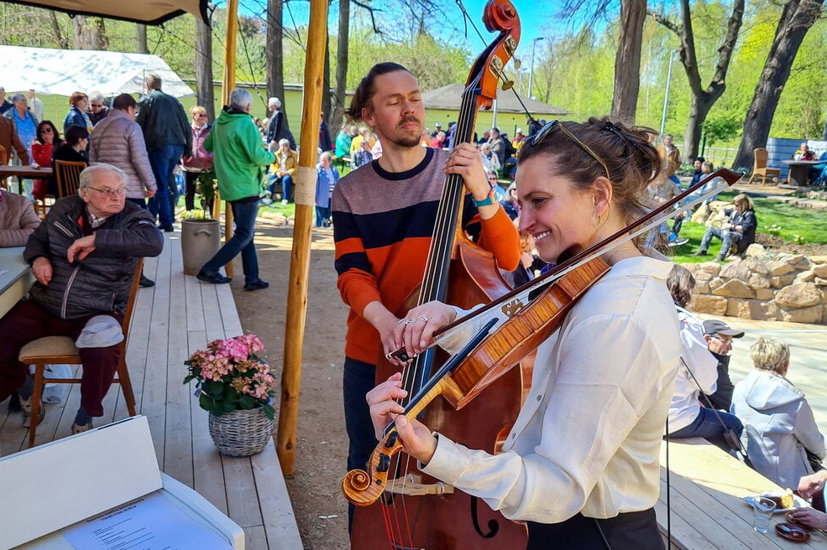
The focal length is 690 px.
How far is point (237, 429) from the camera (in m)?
2.941
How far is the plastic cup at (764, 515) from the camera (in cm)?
266.2
